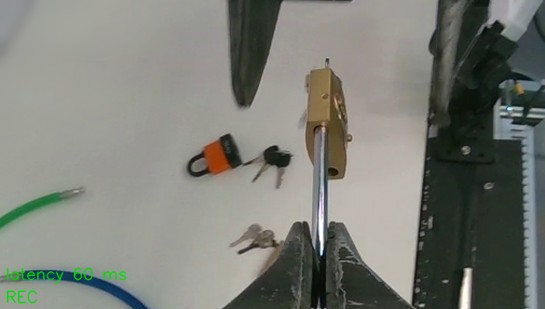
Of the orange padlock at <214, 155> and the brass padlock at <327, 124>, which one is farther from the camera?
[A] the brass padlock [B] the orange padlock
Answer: B
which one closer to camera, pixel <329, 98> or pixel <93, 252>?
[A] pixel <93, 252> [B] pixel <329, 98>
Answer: B
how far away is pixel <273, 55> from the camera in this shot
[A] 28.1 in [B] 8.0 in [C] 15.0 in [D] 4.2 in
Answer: A
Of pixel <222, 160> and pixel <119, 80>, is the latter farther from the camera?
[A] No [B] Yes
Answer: B
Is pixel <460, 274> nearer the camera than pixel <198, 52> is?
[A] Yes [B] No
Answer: A
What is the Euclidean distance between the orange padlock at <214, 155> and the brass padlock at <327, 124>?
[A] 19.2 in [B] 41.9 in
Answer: A
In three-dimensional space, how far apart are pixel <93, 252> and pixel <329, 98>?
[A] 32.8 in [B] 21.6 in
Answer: B
